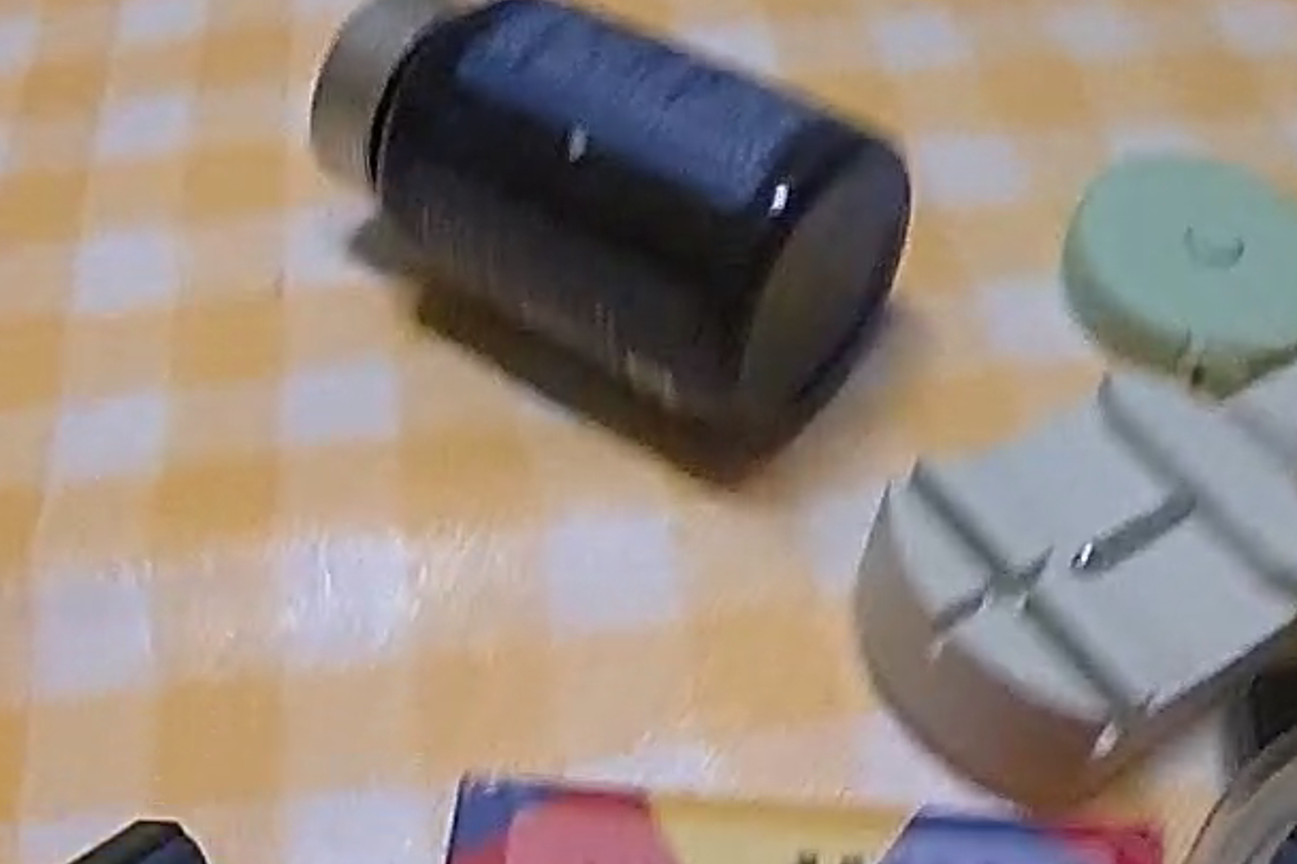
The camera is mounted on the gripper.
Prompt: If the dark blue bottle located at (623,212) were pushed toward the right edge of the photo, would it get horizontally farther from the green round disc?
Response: No.

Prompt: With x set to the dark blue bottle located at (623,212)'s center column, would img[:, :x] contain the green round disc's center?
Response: No.

